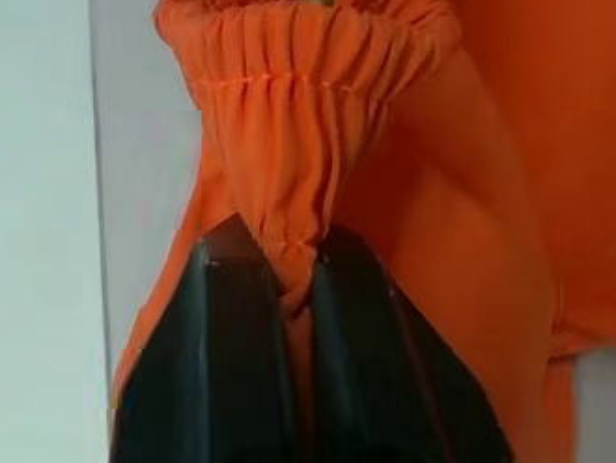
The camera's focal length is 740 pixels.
| far object the point at x=34, y=148 vs the point at x=413, y=372 | the point at x=34, y=148 |
| the point at x=486, y=254 observed depth | 0.123 m |
| lens-to-point at x=8, y=409 distance | 0.335 m |
